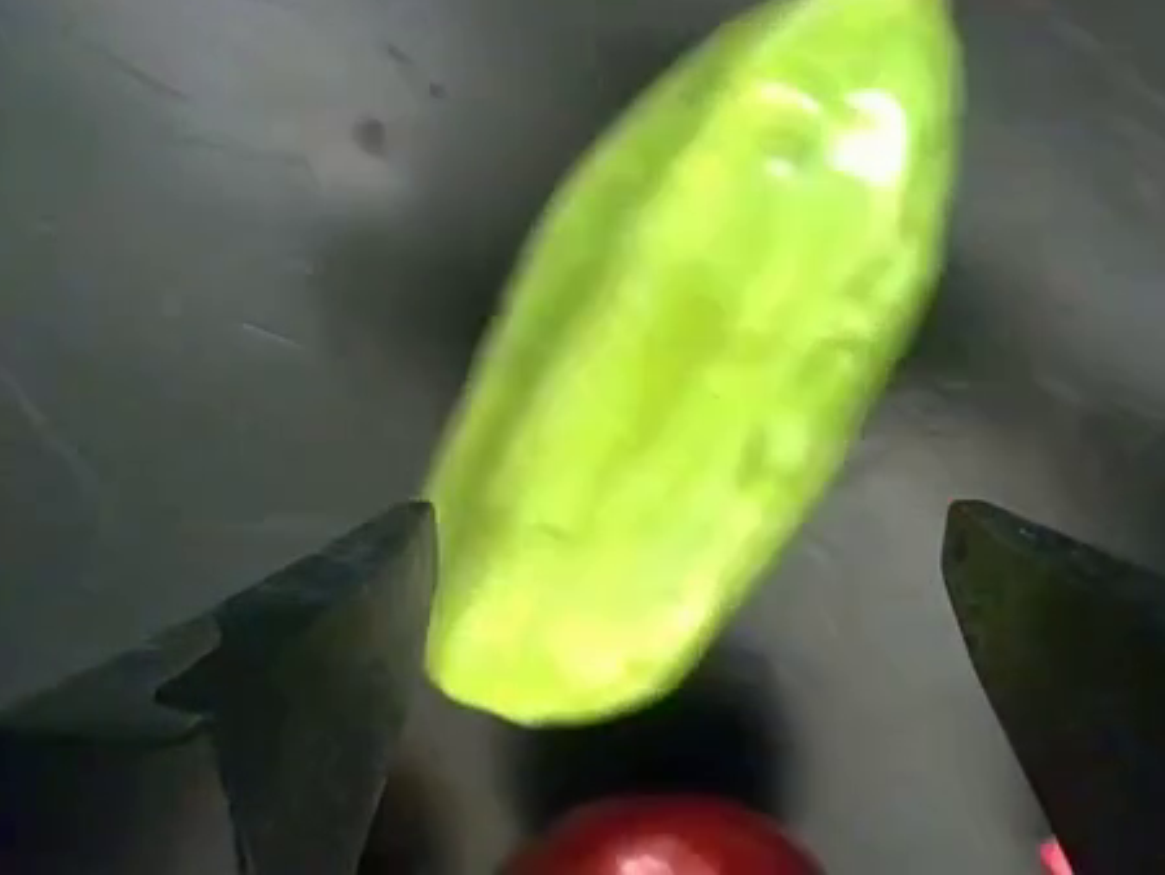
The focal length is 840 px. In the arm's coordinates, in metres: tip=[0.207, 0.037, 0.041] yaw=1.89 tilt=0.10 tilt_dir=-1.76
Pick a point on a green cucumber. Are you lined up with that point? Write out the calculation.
Green cucumber: at (702, 371)
Where the gripper would land: (714, 551)
Gap right in the image ≈ -0.003 m
Gap up in the image ≈ 0.024 m
Image right, in the arm's axes = (cos(yaw), sin(yaw)) = (cos(1.89), sin(1.89)) = (-0.314, 0.949)
Image up, in the arm's axes = (-sin(yaw), cos(yaw)) = (-0.949, -0.314)
Move = gap right * image right + gap up * image up = -0.003 * (-0.314, 0.949) + 0.024 * (-0.949, -0.314) = (-0.022, -0.010) m
Target = tip + move = (0.207, 0.037) + (-0.022, -0.010) = (0.185, 0.027) m
Length of the move = sqrt((-0.022)^2 + (-0.010)^2) = 0.024 m
Lined up (within 0.02 m)? 0.024 >= 0.02, so no
